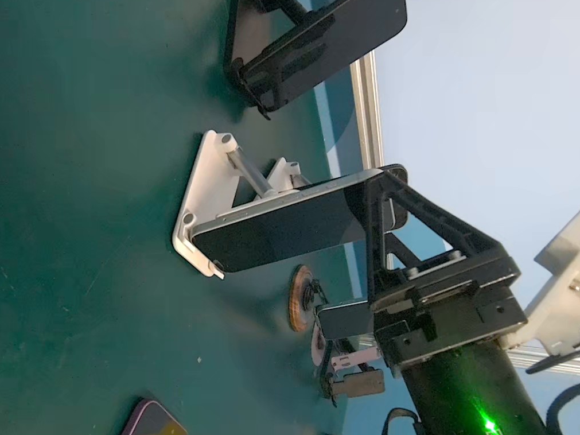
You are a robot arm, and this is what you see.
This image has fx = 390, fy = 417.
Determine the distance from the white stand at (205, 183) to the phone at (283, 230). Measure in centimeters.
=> 7.7
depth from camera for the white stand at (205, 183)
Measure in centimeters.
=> 31.4
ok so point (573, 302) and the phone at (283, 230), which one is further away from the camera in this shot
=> phone at (283, 230)
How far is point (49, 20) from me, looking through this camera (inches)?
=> 7.6
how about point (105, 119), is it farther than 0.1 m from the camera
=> Yes.
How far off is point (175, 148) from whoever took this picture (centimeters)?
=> 29.4
